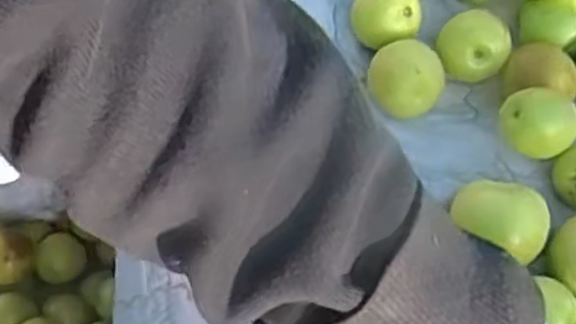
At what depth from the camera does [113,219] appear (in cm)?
22.7

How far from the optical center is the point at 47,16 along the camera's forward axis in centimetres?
19.1

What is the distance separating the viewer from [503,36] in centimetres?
40.8

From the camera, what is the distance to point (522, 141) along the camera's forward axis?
0.39m

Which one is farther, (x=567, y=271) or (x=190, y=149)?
(x=567, y=271)

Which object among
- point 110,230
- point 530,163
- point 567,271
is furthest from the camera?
point 530,163

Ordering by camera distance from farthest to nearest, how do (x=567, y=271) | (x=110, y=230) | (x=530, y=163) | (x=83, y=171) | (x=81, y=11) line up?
(x=530, y=163), (x=567, y=271), (x=110, y=230), (x=83, y=171), (x=81, y=11)

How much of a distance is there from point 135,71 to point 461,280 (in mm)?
108

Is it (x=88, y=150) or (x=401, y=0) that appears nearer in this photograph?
(x=88, y=150)

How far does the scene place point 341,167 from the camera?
0.22 meters

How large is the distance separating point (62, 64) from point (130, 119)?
0.02m

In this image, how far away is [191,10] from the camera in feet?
0.69

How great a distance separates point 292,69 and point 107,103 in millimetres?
52

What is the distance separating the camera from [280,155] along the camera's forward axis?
0.22m

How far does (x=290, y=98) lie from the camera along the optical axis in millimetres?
218

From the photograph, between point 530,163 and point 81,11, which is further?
point 530,163

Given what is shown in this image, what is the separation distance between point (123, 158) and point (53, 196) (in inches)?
14.25

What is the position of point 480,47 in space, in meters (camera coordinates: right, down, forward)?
(0.095, -0.057, 0.408)

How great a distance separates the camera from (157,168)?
212 millimetres

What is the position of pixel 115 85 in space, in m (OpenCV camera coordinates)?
(-0.043, -0.019, 0.205)

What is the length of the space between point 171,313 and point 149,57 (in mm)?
191

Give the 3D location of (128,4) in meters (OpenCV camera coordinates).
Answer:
(-0.039, -0.039, 0.201)

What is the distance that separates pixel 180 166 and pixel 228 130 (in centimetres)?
1.6
